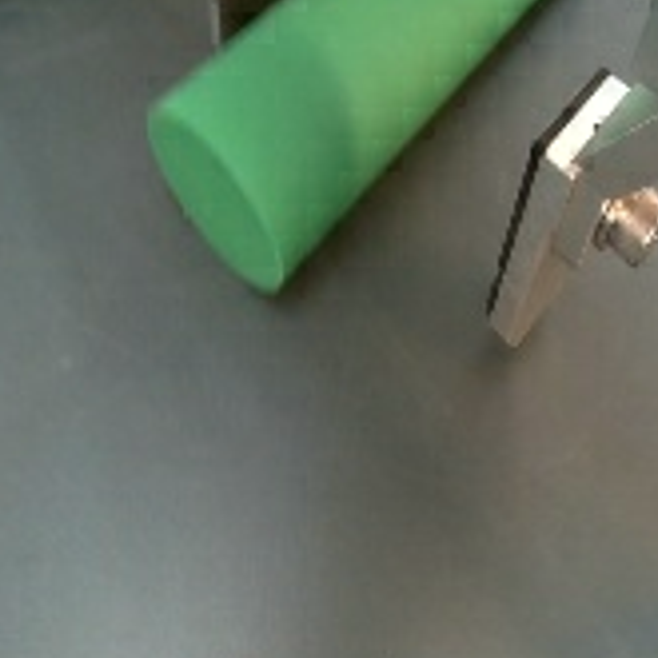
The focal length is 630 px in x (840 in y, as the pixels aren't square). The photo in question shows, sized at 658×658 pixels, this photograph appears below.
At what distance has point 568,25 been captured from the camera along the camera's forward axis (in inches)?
7.22

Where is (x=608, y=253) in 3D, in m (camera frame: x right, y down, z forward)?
(0.067, -0.014, 0.149)

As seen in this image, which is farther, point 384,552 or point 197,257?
point 197,257

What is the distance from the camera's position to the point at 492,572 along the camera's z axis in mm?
117

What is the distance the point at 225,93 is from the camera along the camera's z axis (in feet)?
0.41

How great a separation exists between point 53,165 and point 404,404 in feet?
0.32

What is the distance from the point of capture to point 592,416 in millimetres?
131

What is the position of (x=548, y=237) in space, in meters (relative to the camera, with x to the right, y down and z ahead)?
(0.039, -0.012, 0.111)

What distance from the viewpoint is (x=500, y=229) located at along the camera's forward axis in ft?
0.49

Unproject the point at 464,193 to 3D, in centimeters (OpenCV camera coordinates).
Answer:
(3.4, -2.5, 15.5)

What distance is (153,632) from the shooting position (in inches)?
4.37

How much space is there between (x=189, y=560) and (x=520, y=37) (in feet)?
0.47

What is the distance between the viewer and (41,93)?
16.4 centimetres

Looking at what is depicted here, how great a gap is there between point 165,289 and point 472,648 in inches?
3.29

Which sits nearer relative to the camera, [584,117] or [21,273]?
[584,117]

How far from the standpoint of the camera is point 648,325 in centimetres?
14.0

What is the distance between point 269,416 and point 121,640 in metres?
0.04

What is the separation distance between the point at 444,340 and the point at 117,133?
92 millimetres

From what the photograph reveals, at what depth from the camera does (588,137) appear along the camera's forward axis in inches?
4.08

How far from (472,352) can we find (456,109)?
0.06 m

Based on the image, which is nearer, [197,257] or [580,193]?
[580,193]
